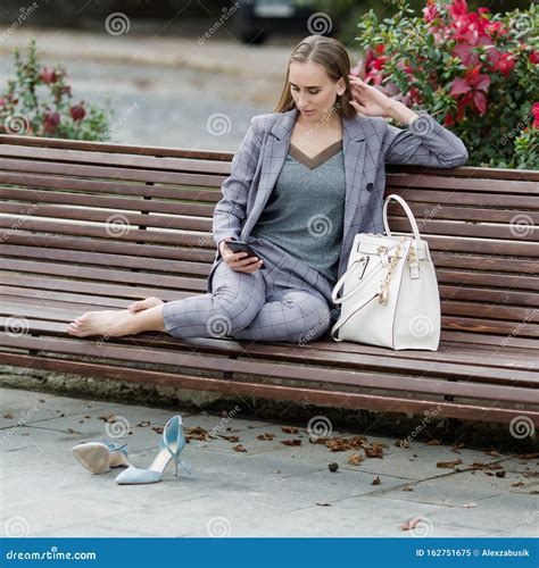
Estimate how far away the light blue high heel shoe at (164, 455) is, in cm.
820.4
